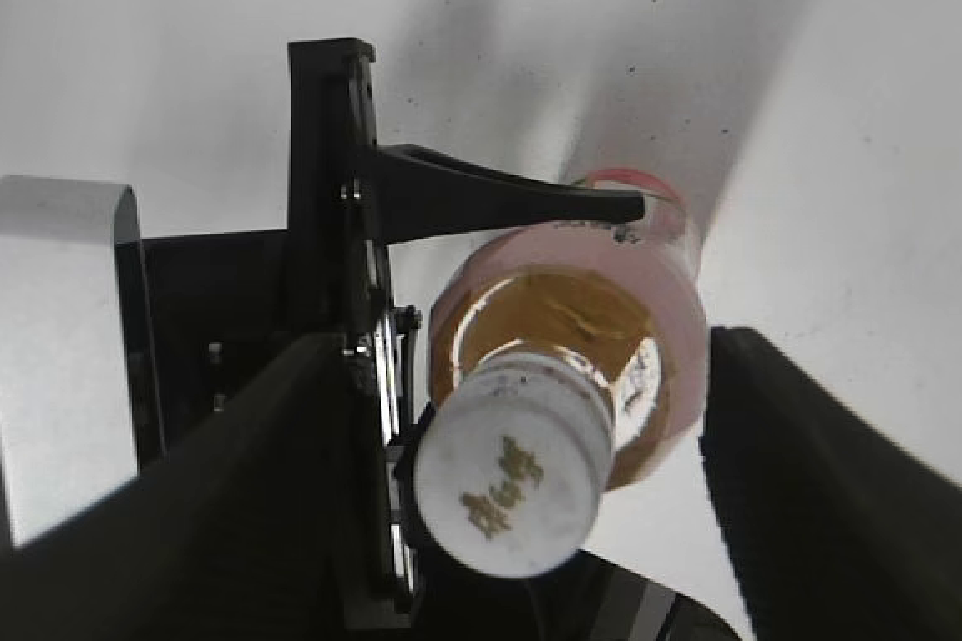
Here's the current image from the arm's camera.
Q: How far do the fingertips need to slide left or right to match up with the bottle seen at x=575, y=326? Answer in cm. Roughly is fine. Use signs: + is right.
A: 1
Q: How do I get my jaws over to the cap seen at x=508, y=479? Need all three directions. Answer in cm. Roughly is fine. Positive means right and down and forward.
A: [0, 1, -1]
